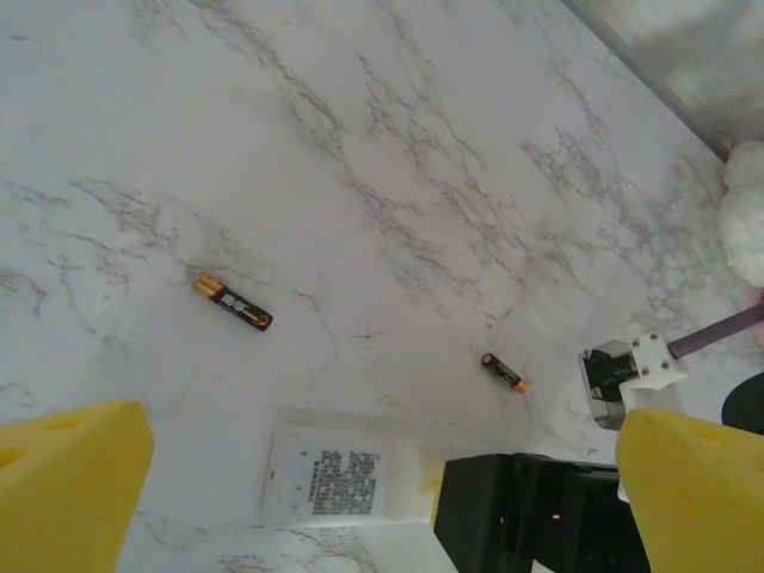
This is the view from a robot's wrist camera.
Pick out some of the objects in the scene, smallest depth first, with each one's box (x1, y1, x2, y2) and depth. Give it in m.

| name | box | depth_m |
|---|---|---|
| black and gold battery | [192, 272, 273, 332] | 0.228 |
| black and gold battery | [481, 353, 530, 394] | 0.325 |
| white fluffy object | [719, 142, 764, 286] | 0.463 |

